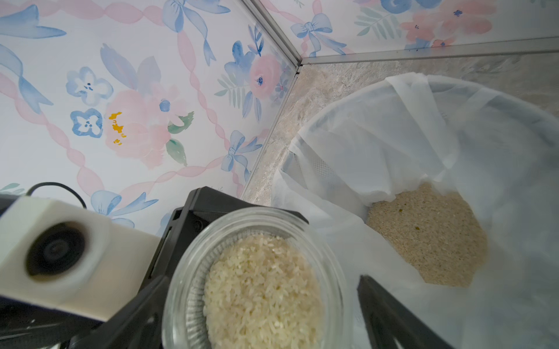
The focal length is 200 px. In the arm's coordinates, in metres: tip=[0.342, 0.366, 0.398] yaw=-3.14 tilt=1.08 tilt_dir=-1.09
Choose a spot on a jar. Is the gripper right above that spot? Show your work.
Jar: pixel (183, 331)
Spot straight below the gripper: (392, 278)
Gap right in the picture ≈ -0.021 m
Gap up in the picture ≈ -0.016 m
Picture right, in the arm's axes = (cos(yaw), sin(yaw)) = (cos(-3.14), sin(-3.14)) = (-1.000, -0.002)
Picture up, in the arm's axes = (-sin(yaw), cos(yaw)) = (0.002, -1.000)
Move = gap right × picture right + gap up × picture up = -0.021 × (-1.000, -0.002) + (-0.016) × (0.002, -1.000) = (0.021, 0.016) m
Goal = tip + move = (0.342, 0.366) + (0.021, 0.016) = (0.363, 0.382) m
Length of the move = √(0.021² + 0.016²) = 0.026 m
Lined up (within 0.02 m)? 0.026 ≥ 0.02, so no
